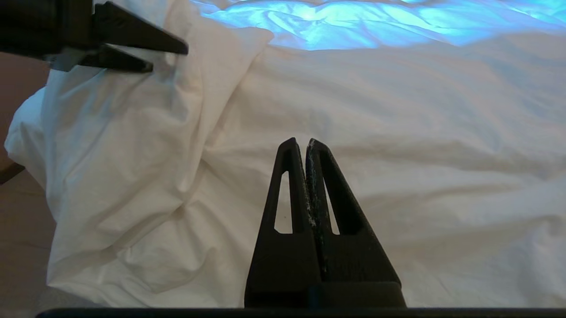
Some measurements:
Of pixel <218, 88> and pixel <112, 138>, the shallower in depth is pixel <112, 138>.
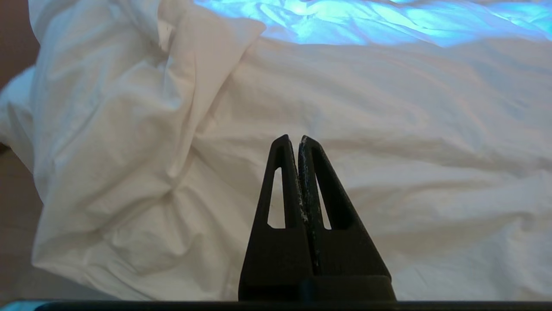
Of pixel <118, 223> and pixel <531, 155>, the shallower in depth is pixel <531, 155>.
